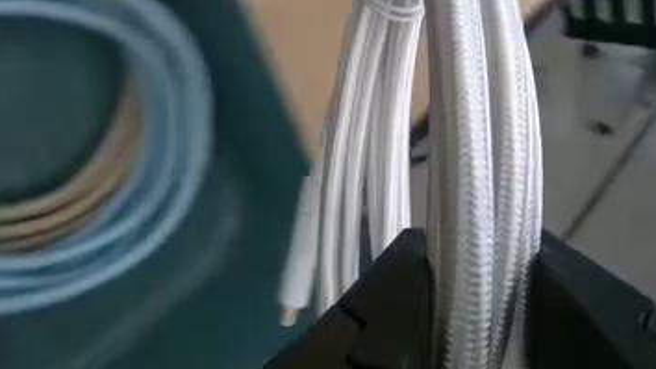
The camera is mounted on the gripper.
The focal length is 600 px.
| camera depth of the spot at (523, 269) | 0.087m |
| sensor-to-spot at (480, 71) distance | 0.090m |
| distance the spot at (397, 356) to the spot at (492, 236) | 0.028m |
